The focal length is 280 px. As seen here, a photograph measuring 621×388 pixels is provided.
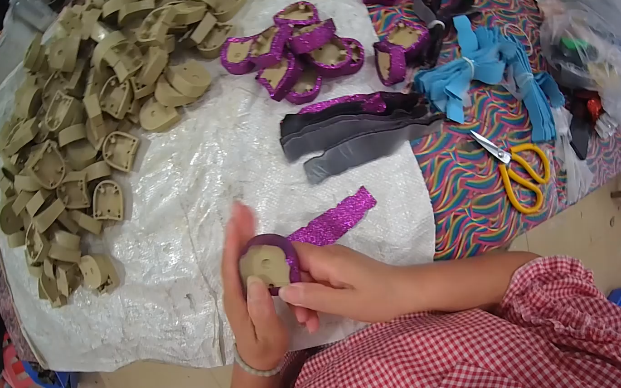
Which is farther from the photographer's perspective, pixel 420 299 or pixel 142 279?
pixel 142 279

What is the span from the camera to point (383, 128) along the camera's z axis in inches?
12.47

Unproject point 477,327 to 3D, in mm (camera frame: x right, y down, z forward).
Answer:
(142, 118, 190)

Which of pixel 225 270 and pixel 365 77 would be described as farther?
pixel 365 77

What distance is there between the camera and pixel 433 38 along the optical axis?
1.016 feet

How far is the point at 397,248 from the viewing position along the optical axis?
1.038 feet

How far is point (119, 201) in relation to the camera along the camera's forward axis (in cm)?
33.1

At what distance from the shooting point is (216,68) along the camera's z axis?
0.355 m

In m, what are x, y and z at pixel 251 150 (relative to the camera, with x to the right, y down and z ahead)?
(-0.076, -0.054, 0.344)

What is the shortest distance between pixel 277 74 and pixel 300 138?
0.087 metres

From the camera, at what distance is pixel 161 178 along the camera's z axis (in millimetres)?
344

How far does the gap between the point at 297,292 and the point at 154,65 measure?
0.302m

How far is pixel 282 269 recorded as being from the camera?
228 mm

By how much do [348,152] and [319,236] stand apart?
108mm

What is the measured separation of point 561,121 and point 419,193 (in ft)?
1.076

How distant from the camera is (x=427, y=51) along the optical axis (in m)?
0.317

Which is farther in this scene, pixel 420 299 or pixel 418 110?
pixel 418 110

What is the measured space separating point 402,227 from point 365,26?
0.951ft

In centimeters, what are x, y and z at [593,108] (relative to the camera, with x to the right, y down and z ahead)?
(54.2, -18.2, 30.7)

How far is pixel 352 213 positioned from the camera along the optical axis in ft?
1.099

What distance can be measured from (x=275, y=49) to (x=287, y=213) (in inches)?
7.73
